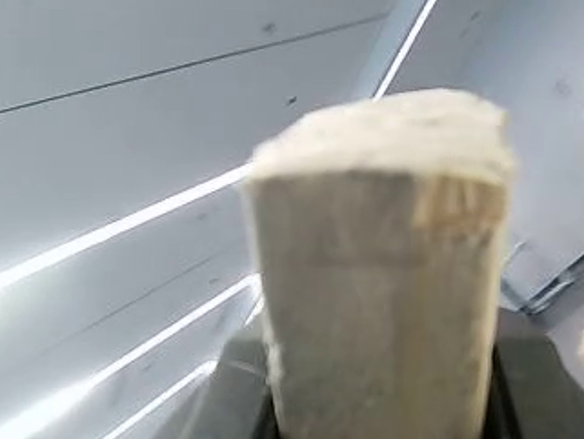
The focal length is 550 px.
Prompt: I want to know how far the surface at 299,299 is from the camera.
A) 0.112m
B) 0.209m
C) 0.060m
D) 0.391m
Response: C)

Prompt: What's the depth to the surface at 521,332?
A) 0.037m
B) 0.071m
C) 0.019m
Response: B)

Prompt: Could you estimate how far the surface at 459,190 is from the camera?
A) 0.164m
B) 0.054m
C) 0.094m
Response: B)

Prompt: Distance from camera to the surface at 315,436: does it exceed 0.033m?
A) No
B) Yes
Response: B)

Prompt: Is the surface at 415,181 more distant from the camera than 0.1m?
A) Yes
B) No
Response: B)

Prompt: Need depth of the surface at 441,383 from the camera.
A) 0.249m
B) 0.120m
C) 0.058m
D) 0.513m
Response: C)

Prompt: Not the pixel distance, the real one: how far is the surface at 432,305 from the surface at 315,436?
A) 0.021m
B) 0.010m
Response: A)

Prompt: Can you estimate how far the surface at 299,299 is from the surface at 459,190, in metres?
Response: 0.021m

